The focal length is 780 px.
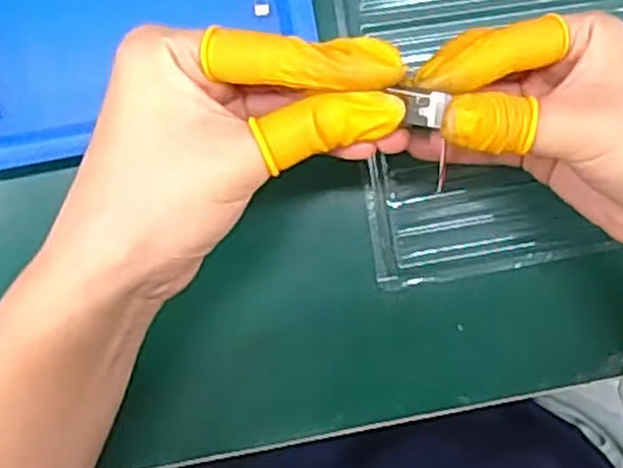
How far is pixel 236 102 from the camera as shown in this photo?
27.9 centimetres

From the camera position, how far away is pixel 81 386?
287 mm

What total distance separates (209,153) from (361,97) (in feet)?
0.164

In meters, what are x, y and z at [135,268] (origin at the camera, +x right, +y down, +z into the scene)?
(-0.053, 0.009, 0.255)

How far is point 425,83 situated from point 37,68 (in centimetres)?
19.9

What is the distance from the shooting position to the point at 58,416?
11.35 inches

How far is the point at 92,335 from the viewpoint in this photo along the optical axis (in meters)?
0.273

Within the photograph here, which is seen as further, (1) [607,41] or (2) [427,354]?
(2) [427,354]

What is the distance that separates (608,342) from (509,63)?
0.547 ft

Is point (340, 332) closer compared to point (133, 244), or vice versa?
point (133, 244)

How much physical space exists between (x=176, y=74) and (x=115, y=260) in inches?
2.35

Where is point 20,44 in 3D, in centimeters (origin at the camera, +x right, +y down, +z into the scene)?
(-12.7, -8.5, 36.3)

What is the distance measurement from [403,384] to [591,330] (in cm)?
9.1

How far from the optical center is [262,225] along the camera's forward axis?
36.9 cm

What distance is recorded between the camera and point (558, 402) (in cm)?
52.8

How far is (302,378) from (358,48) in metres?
0.178

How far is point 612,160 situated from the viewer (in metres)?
0.252

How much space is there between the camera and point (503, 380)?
1.191 feet

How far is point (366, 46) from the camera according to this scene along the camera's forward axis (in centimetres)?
24.2

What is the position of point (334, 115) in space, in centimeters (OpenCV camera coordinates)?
(0.8, -3.8, 24.9)

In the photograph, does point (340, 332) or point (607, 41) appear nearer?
point (607, 41)
